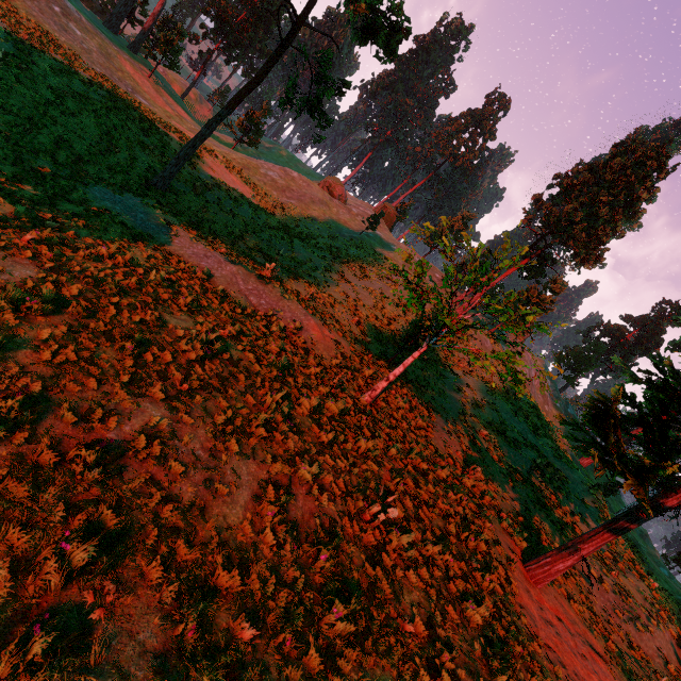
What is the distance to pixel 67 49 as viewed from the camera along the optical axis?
84.5ft

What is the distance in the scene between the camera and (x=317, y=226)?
36812 mm

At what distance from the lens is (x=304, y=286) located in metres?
19.0

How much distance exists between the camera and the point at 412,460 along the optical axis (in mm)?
10844

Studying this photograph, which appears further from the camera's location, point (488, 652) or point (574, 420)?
point (574, 420)

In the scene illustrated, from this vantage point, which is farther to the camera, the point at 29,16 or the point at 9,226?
the point at 29,16

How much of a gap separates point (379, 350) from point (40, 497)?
15302mm

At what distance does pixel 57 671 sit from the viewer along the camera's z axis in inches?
131

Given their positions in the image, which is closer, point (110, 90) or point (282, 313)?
point (282, 313)

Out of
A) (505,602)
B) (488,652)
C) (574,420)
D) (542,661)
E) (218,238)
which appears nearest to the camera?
(488,652)

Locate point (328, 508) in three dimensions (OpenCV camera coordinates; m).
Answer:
(-0.25, 3.36, 6.84)

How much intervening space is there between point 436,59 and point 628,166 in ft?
190

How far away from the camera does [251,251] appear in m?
20.5

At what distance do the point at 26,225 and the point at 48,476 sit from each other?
29.9 feet

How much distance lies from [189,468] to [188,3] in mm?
106496

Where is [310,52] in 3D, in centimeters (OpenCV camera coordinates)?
(-671, -6366, 7531)

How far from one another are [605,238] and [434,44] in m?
64.0

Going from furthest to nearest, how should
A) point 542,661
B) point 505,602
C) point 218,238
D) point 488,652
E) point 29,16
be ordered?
point 29,16
point 218,238
point 505,602
point 542,661
point 488,652

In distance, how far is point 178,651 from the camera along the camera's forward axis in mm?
3844

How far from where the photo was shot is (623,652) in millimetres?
10312

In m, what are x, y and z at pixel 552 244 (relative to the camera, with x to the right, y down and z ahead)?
(21.29, -9.66, 34.16)

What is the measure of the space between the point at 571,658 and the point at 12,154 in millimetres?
25093

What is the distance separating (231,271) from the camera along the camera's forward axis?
14.5 meters
